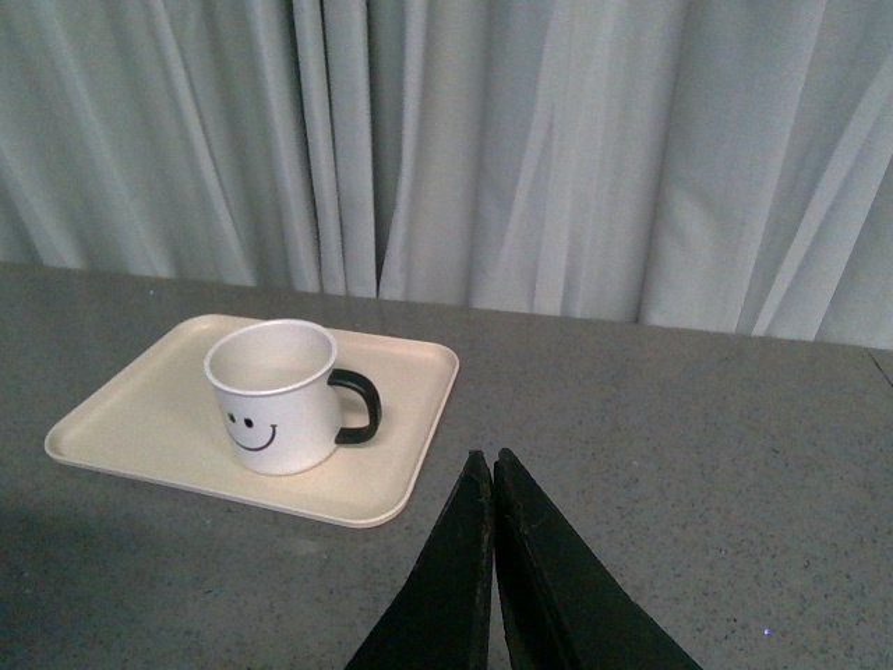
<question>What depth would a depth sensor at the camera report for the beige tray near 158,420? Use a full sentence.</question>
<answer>The beige tray near 158,420 appears at a camera distance of 48.1 cm.</answer>
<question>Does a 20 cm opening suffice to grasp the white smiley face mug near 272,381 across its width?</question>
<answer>Yes</answer>
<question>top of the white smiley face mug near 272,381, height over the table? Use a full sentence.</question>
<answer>The top of the white smiley face mug near 272,381 is 9.2 cm above the table.</answer>
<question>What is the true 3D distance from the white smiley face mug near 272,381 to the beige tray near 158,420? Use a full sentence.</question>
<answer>A straight line from the white smiley face mug near 272,381 to the beige tray near 158,420 would be 12.0 cm long.</answer>
